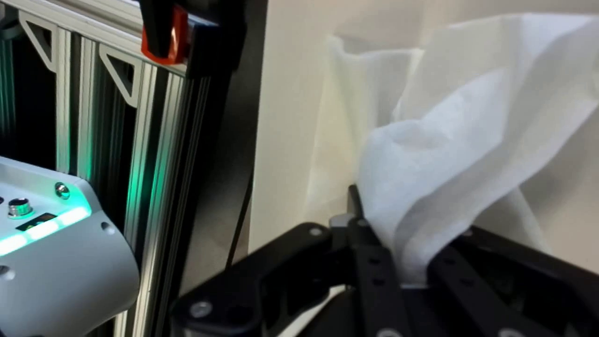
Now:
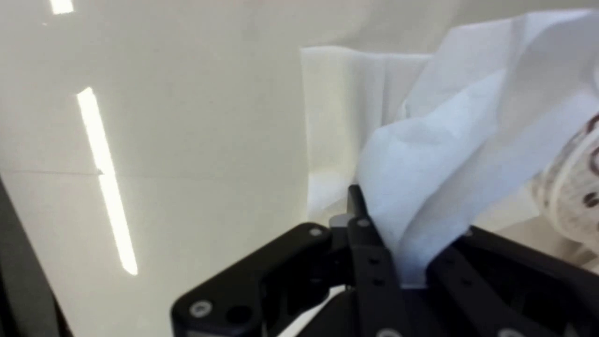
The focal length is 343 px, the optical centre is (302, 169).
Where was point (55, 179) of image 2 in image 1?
hidden
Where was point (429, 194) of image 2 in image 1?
moved
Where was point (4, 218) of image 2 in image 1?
hidden
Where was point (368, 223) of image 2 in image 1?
on the gripper
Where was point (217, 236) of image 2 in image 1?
out of view
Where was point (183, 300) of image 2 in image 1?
on the gripper
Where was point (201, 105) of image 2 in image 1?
hidden
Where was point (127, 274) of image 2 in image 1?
out of view
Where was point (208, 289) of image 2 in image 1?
on the gripper
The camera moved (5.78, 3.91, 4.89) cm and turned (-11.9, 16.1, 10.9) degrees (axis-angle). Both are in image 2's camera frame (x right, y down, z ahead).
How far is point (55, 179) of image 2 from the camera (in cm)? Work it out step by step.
In image 1: hidden, so can't triangulate
Depth ≈ 16.7 cm
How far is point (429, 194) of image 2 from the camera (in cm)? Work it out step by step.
In image 1: it moved, so can't triangulate
Depth ≈ 12.5 cm
